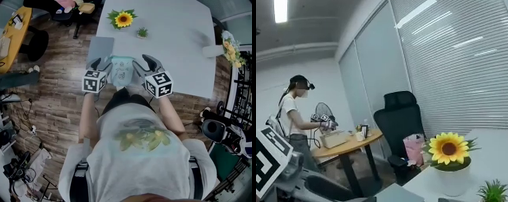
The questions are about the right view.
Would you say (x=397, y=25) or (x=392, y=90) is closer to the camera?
(x=397, y=25)

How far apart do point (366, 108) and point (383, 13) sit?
4.960 feet

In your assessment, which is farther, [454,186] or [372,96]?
[372,96]

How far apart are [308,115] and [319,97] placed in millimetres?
447

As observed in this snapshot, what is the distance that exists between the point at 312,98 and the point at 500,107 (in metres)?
3.173

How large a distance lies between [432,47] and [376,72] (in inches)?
39.12

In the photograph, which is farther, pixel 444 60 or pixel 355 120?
pixel 355 120

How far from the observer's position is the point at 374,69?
201.8 centimetres

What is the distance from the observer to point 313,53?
3.030 meters

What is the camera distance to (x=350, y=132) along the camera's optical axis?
181.0 centimetres

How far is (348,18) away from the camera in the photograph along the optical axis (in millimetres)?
2436

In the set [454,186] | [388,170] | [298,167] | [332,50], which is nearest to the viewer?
[298,167]

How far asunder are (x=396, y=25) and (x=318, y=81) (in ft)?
7.169

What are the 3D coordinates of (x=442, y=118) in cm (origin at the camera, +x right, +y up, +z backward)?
(59.1, -15.4, -118.6)

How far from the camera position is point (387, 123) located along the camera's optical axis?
1.195 meters

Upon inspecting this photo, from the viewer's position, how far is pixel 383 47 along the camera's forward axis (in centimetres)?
176.3

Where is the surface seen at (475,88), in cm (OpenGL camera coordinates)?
(73.3, 13.1, -89.9)

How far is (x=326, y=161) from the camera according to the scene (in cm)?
290.6

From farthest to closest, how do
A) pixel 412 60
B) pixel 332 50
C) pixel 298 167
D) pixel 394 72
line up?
pixel 332 50 > pixel 394 72 > pixel 412 60 > pixel 298 167

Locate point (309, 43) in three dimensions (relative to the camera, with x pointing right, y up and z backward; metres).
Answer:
(-1.495, 1.209, -2.614)

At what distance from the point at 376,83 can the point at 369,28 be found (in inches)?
33.21

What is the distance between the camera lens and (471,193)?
24.5 centimetres

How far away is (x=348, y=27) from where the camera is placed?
8.138ft
